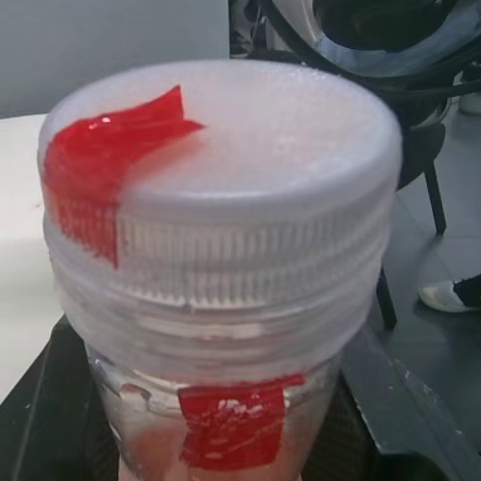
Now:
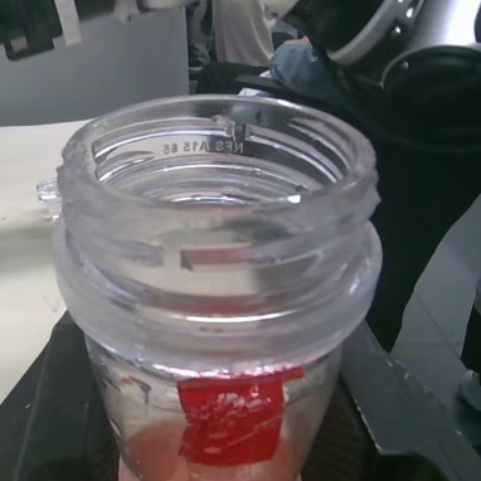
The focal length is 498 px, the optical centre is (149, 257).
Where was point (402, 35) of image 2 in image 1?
moved
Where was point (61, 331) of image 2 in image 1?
on the gripper
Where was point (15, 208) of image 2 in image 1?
hidden
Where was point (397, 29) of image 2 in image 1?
moved
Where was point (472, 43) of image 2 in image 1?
moved
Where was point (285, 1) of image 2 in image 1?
moved
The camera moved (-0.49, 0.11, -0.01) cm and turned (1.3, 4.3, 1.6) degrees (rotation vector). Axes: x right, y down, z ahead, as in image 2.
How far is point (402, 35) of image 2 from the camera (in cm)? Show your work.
Match in image 1: it moved, so can't triangulate
Depth: about 25.8 cm
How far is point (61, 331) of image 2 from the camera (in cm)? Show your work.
Match in image 1: it moves with the camera, so can't triangulate
Depth: about 7.3 cm
